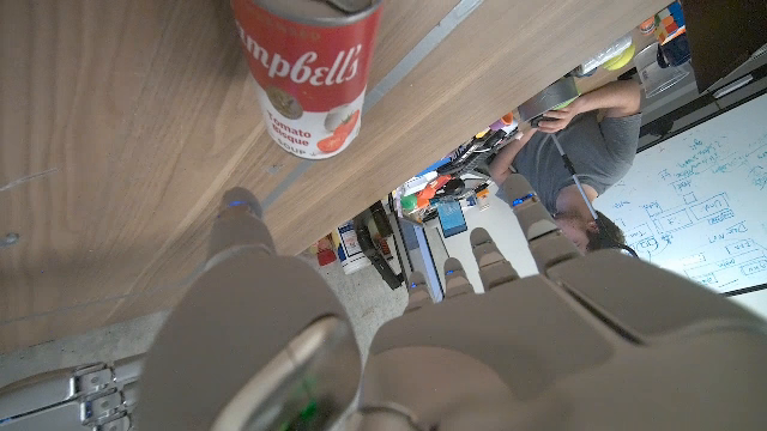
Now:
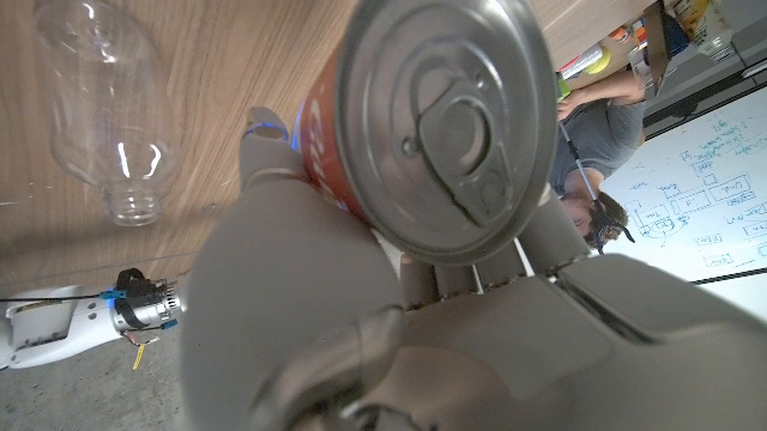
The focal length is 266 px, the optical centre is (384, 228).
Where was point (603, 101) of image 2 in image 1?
[595, 113]
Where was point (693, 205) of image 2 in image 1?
[675, 224]
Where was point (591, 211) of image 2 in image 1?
[589, 232]
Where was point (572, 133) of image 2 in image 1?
[565, 146]
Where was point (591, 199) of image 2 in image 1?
[589, 219]
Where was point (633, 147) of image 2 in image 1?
[629, 162]
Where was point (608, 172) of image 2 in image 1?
[602, 189]
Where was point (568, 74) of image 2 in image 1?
[588, 68]
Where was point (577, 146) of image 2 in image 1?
[571, 160]
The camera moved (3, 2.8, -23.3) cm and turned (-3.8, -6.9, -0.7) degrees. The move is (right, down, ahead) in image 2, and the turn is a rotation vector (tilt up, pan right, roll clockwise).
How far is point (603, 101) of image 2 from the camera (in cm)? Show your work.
In image 1: (595, 113)
Lens distortion: small, but non-square pixels can throw off triangulation
Depth by eye: about 123.4 cm
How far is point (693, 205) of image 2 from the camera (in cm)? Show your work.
In image 1: (675, 224)
Lens distortion: small
With the camera's turn undone = (675, 224) rotated by (3.8, 6.9, 0.7) degrees = (758, 209)
Disparity in x = 758 - 693 = 65 px
Pixels from centre = 758 - 384 = 374 px
Depth = (focal length * move right - pixels from centre * move ahead) / disparity = (266 * 3 - 374 * (-23.3)) / 65 = (798 - (-8714.2)) / 65 = 9512.2 / 65 = 146.3 cm
